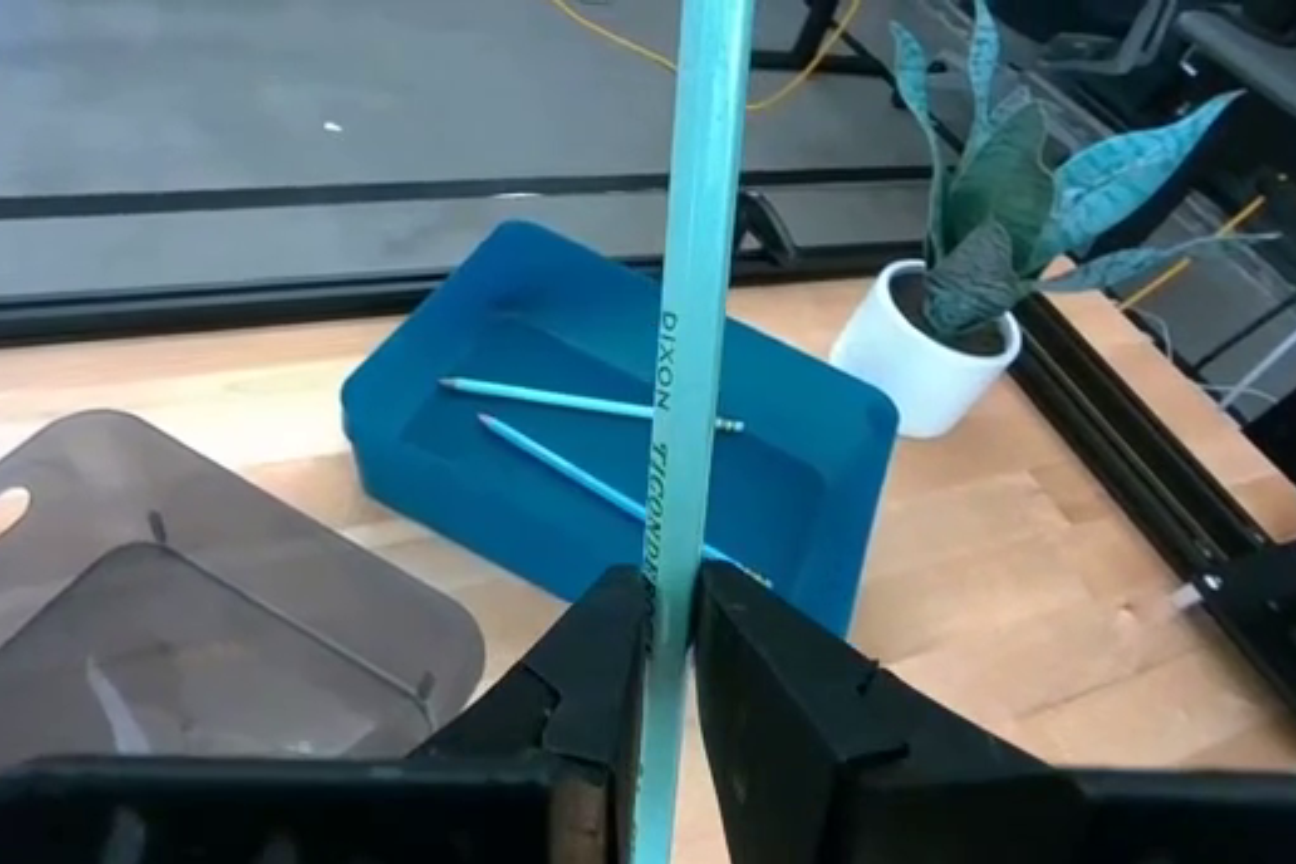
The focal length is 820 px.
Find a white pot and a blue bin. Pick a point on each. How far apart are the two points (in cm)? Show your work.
White pot: pixel (930, 378), depth ≈ 50.7 cm
Blue bin: pixel (541, 315), depth ≈ 52.2 cm
Offset in the image plane ≈ 24.8 cm
Depth offset = 52.2 - 50.7 = 1.5 cm
Distance = √(offset in the image plane² + depth offset²) = √(24.8² + 1.5²) = 24.8 cm
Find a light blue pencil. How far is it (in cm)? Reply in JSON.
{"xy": [568, 468], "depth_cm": 45.1}
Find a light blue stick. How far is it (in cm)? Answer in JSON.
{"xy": [712, 64], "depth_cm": 8.3}
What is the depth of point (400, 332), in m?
0.410
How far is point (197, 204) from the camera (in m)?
1.878
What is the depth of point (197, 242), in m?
1.801
